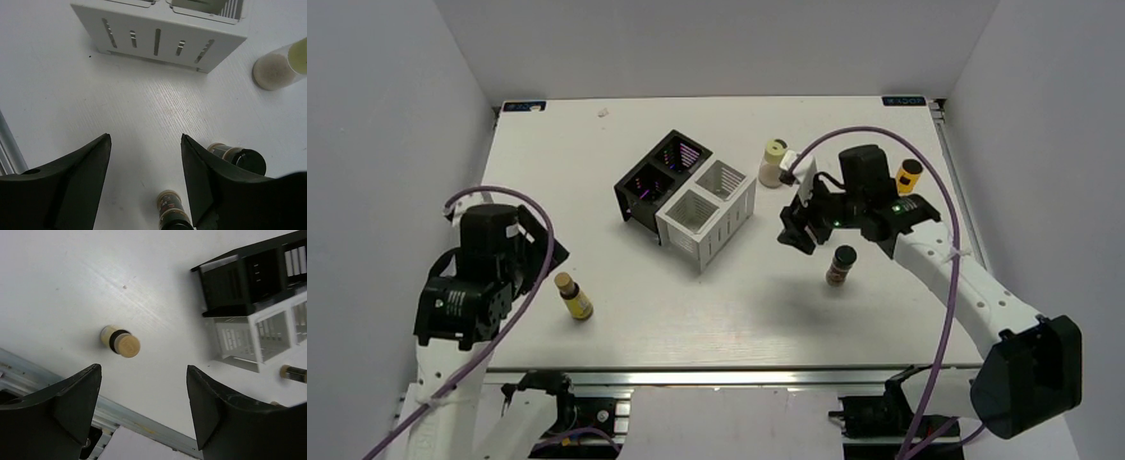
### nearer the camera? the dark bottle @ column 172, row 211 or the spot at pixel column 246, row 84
The dark bottle @ column 172, row 211

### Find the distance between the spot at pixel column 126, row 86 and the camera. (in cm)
31.7 centimetres

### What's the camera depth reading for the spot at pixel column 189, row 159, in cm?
11.9 centimetres

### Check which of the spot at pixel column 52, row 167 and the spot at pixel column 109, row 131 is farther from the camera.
The spot at pixel column 109, row 131

